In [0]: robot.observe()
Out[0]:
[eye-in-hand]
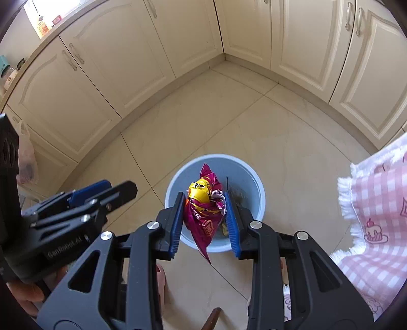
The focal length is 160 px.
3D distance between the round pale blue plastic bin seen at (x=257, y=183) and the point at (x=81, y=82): 874 millimetres.
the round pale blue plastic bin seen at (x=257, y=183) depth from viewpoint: 353 millimetres.
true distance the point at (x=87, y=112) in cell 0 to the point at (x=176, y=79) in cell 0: 594 millimetres.
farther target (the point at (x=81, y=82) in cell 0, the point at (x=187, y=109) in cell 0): The point at (x=187, y=109) in cell 0.
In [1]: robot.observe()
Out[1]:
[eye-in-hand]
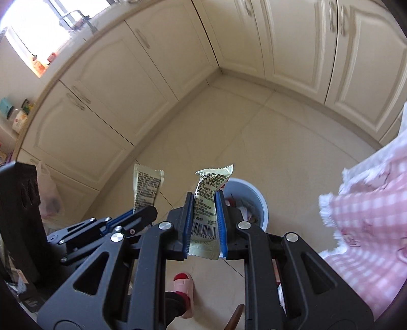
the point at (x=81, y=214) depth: 873 millimetres.
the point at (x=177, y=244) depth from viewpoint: 69 millimetres.
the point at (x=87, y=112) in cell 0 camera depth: 660 millimetres.
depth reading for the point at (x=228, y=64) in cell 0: 1041 millimetres.
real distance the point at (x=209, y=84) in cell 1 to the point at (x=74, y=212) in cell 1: 1451 millimetres.
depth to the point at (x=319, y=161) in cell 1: 628 millimetres.
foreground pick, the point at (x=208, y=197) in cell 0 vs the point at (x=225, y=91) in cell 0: The point at (x=208, y=197) in cell 0.
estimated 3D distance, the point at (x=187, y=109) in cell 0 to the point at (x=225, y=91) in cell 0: 256 millimetres.
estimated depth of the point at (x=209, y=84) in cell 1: 1146 millimetres.
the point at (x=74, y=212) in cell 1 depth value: 817 millimetres.
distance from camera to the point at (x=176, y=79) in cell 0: 927 millimetres.
